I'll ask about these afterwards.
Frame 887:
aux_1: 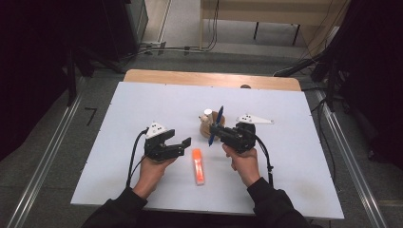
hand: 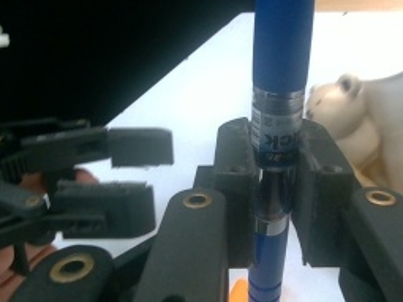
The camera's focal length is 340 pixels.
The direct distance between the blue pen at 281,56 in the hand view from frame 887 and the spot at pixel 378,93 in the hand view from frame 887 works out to 85 millimetres.
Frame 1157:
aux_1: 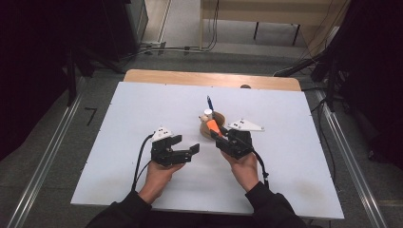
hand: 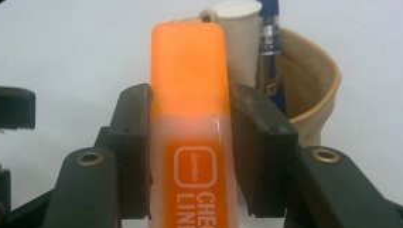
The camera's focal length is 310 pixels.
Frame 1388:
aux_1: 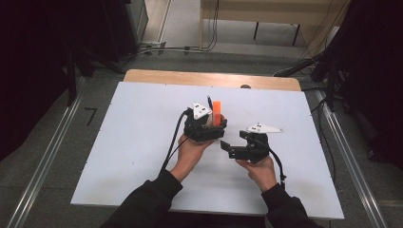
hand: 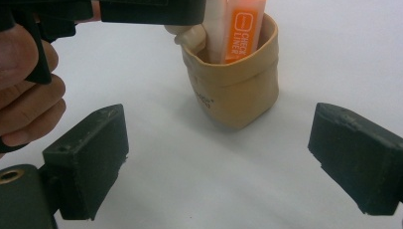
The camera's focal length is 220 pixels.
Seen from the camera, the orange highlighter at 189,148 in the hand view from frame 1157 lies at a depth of 82 millimetres.
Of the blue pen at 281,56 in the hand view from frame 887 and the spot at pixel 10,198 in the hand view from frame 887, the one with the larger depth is the spot at pixel 10,198 in the hand view from frame 887.
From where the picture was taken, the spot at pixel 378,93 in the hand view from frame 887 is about 139 millimetres away.
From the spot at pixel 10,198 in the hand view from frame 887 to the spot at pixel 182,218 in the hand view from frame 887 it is 112 millimetres.
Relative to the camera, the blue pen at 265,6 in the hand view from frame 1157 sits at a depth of 166 millimetres.
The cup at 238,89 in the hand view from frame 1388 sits 155 millimetres from the camera.
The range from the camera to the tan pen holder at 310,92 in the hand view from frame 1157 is 178 millimetres.
